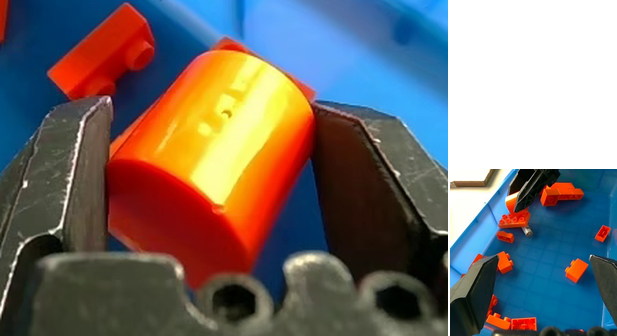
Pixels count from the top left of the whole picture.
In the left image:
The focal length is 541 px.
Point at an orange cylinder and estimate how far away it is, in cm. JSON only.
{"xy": [211, 153], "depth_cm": 8.8}
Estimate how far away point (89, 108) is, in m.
0.094
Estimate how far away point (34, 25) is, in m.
0.181
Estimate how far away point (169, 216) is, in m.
0.091
